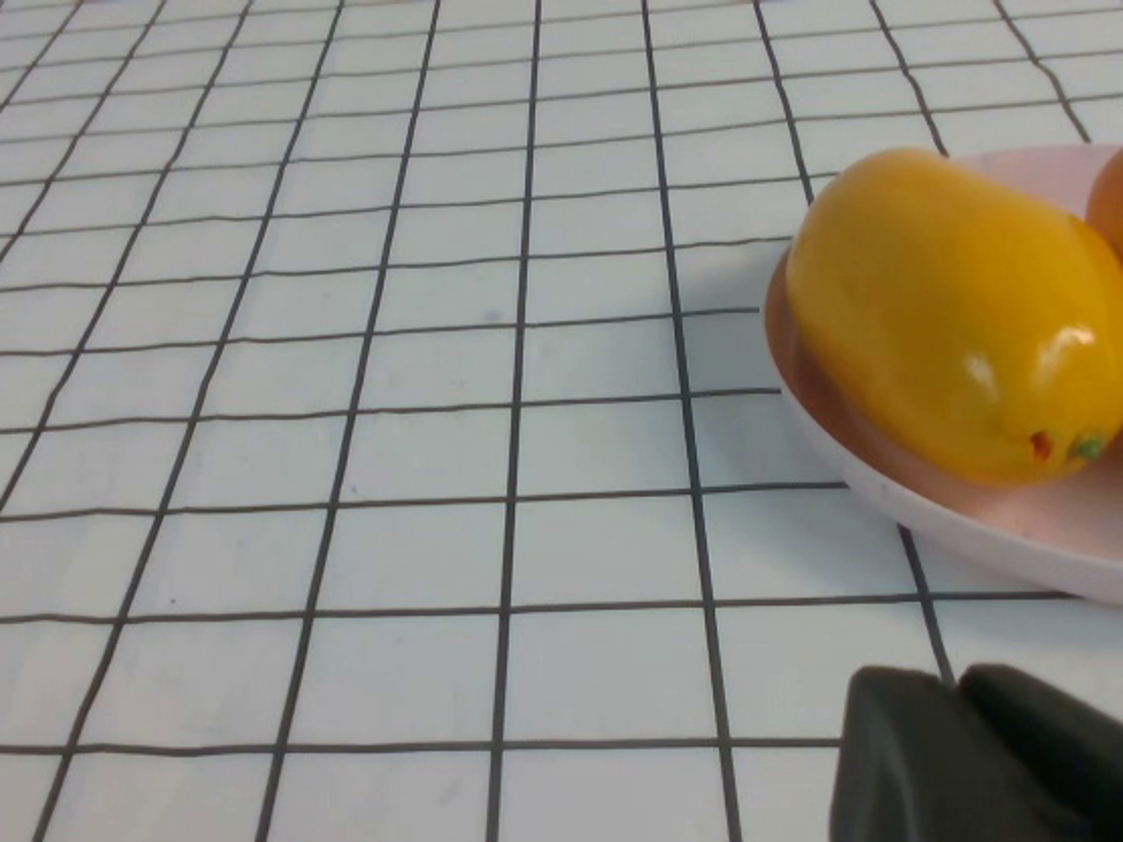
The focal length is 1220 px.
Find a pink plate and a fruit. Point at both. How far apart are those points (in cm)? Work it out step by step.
Pink plate: at (1079, 534), depth ~ 28.6 cm
Fruit: at (958, 303), depth ~ 27.2 cm
Difference across the image ~ 6.1 cm
Depth difference = 28.6 - 27.2 = 1.4 cm
Distance = sqrt(difference across the image**2 + depth difference**2) = sqrt(6.1**2 + 1.4**2) = 6.3 cm
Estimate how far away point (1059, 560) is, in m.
0.257
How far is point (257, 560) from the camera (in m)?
0.321
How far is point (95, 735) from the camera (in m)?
0.284
